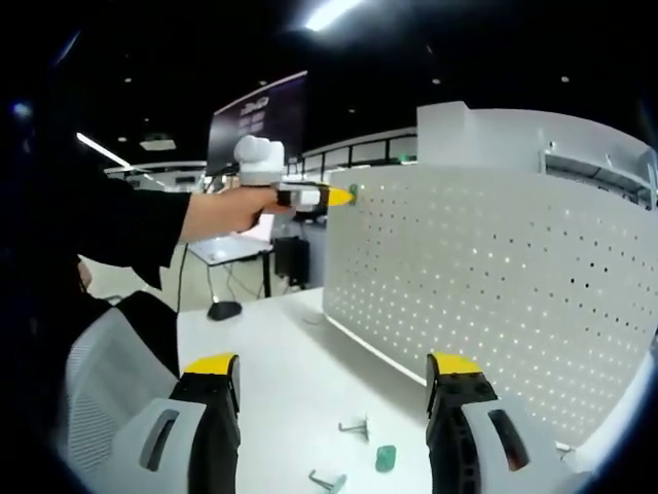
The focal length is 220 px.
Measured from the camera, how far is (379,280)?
40.0cm

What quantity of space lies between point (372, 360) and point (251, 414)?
255 mm

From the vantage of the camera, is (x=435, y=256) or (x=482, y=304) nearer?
(x=482, y=304)

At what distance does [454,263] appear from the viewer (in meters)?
0.279

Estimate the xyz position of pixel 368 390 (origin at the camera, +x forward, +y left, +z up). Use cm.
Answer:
(31.7, -6.2, -23.4)

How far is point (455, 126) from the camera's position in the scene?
2.093 meters

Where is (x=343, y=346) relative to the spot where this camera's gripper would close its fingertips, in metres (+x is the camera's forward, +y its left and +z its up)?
(0.316, -0.014, -0.145)

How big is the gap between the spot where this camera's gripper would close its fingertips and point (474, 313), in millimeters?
231

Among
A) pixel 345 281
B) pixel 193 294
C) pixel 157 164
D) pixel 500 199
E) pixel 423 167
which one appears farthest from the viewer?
pixel 157 164

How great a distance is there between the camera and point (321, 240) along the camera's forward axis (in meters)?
2.557

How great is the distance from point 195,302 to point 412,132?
4244 millimetres

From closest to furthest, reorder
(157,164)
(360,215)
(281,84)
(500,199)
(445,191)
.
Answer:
(500,199), (445,191), (360,215), (281,84), (157,164)

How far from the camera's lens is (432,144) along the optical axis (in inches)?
94.63

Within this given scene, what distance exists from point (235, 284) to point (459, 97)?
3.840 metres

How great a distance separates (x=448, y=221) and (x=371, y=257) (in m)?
0.170

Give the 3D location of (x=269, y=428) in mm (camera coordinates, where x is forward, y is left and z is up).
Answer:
(225, 88, -247)

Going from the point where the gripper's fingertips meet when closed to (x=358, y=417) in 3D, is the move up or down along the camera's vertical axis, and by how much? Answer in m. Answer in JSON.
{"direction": "down", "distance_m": 0.192}

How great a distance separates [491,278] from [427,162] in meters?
2.799

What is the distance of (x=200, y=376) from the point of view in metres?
0.074

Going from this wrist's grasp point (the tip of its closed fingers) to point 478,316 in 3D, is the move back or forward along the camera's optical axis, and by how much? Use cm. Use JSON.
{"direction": "forward", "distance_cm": 12.1}

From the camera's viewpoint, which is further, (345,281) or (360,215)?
(345,281)

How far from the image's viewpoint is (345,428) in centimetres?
23.8

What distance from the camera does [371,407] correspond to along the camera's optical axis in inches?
11.06

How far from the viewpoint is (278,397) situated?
288 millimetres

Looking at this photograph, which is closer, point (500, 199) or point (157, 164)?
point (500, 199)

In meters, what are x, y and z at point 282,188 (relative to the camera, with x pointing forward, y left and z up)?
(0.308, 0.075, 0.097)

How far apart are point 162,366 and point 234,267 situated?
3329 mm
